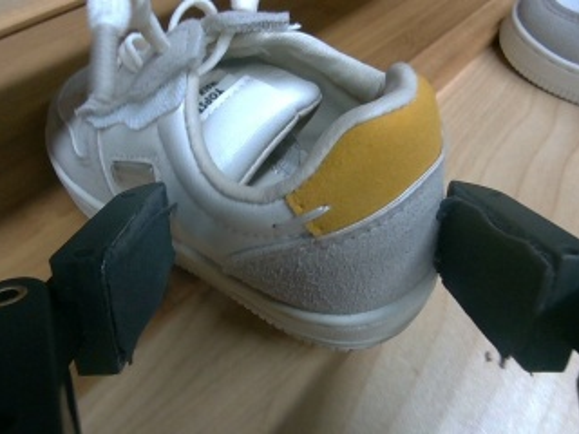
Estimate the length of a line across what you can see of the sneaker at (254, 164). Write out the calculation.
Physical size ≈ 7.7 cm
Edges: (206, 280), (309, 37)
Apparent size = sqrt((309 - 206)^2 + (280 - 37)^2) = 264 px
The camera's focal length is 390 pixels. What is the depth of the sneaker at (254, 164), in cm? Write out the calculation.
Depth = focal length * physical size / apparent size = 390 * 7.7 / 264 = 11.4 cm
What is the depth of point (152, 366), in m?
0.130
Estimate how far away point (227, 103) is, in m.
0.115
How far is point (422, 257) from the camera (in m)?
0.096
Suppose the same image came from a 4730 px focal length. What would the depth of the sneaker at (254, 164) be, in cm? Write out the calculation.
Depth = focal length * physical size / apparent size = 4730 * 7.7 / 264 = 138.0 cm
